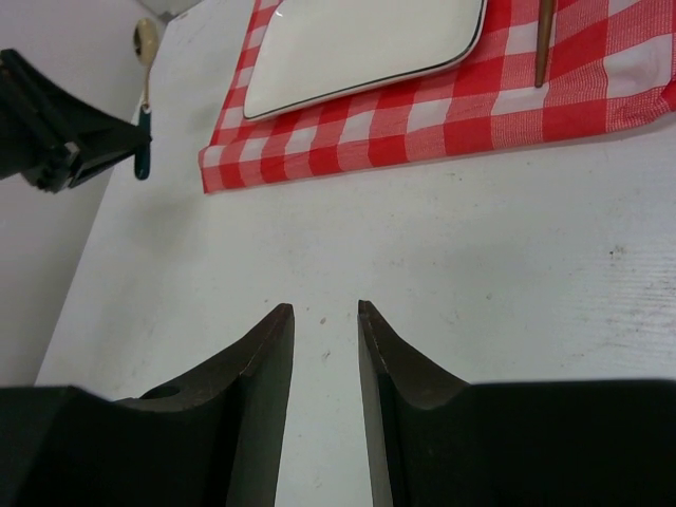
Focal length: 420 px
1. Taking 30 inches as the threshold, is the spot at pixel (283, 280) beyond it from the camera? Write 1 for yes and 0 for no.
0
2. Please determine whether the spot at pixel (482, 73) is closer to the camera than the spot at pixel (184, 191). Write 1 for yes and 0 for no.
1
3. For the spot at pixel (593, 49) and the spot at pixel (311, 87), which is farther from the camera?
spot at pixel (311, 87)
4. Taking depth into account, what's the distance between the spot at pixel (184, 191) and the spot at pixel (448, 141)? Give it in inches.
14.1
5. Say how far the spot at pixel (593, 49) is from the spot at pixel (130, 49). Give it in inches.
31.8
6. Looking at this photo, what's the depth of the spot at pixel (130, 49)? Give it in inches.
30.6
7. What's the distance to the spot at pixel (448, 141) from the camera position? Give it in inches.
11.5
